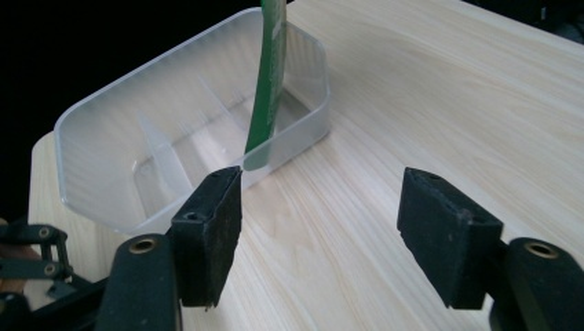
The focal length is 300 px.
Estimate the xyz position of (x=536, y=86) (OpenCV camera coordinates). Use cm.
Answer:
(23.8, -7.7, 28.9)

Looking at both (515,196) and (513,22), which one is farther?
(513,22)

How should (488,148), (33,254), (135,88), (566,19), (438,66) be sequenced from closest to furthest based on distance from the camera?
1. (33,254)
2. (488,148)
3. (135,88)
4. (438,66)
5. (566,19)

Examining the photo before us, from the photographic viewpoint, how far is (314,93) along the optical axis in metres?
0.314

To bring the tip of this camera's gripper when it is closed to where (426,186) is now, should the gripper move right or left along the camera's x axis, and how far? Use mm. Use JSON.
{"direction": "right", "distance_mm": 29}

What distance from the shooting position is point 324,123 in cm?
29.2

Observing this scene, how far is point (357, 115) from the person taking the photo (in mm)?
322

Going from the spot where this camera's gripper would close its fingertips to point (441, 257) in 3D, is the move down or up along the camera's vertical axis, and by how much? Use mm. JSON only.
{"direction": "down", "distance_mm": 17}

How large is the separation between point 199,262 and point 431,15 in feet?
1.439

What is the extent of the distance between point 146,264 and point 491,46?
0.403 m

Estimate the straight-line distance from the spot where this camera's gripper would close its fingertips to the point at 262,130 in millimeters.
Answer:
141

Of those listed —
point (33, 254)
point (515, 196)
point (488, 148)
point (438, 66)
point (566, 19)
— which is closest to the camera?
point (33, 254)

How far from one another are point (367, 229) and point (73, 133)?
0.287 meters

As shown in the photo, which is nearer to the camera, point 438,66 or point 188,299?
point 188,299

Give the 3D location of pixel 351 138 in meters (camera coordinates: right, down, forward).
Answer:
(0.061, -0.027, 0.306)

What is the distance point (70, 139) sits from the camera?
27.8cm

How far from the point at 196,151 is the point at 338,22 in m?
0.274

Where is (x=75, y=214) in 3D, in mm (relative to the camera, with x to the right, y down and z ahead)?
(-246, 56, 337)

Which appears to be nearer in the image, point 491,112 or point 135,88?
point 491,112

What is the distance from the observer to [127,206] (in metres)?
0.302

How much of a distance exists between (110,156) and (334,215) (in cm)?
24.8

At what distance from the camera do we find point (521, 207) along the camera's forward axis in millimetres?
229

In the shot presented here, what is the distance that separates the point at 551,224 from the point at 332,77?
0.254 meters

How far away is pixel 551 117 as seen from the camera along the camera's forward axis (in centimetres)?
26.6

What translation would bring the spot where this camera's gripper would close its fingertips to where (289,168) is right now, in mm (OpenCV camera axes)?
(-11, -3, 190)

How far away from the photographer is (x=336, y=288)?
0.744 ft

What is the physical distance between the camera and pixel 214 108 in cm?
36.5
